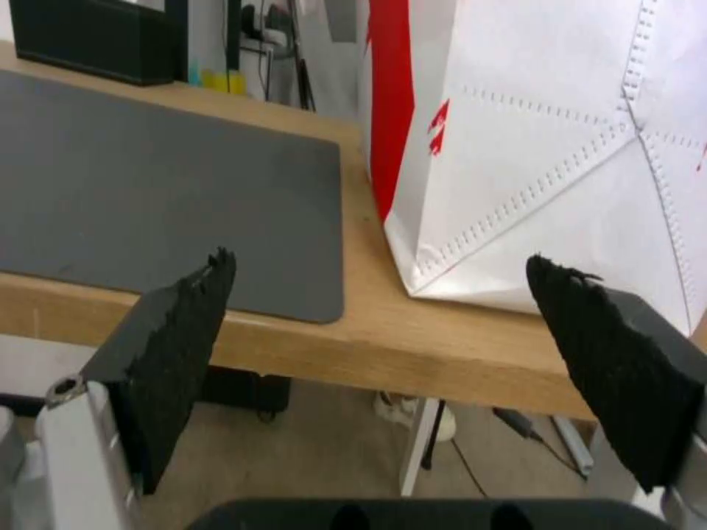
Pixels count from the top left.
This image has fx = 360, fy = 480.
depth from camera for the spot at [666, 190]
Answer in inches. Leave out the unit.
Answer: 7.6
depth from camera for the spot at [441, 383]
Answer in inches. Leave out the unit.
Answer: 7.2
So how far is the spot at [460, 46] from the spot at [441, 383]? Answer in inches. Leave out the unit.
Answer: 5.0
